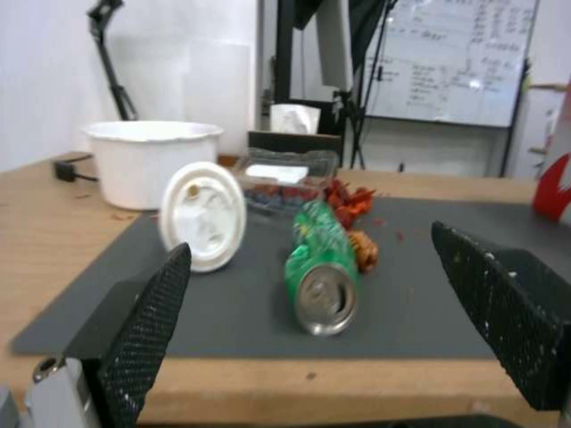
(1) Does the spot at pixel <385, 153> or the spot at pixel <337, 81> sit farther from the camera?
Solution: the spot at pixel <385, 153>
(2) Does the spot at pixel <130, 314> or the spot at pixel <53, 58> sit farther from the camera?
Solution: the spot at pixel <53, 58>
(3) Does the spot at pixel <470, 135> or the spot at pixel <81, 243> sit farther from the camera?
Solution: the spot at pixel <470, 135>
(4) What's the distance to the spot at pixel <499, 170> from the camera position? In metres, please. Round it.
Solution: 2.9 m
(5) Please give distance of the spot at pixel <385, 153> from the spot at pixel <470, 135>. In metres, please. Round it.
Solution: 0.9 m
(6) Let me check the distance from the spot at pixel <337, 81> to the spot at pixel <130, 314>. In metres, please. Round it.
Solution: 1.4 m
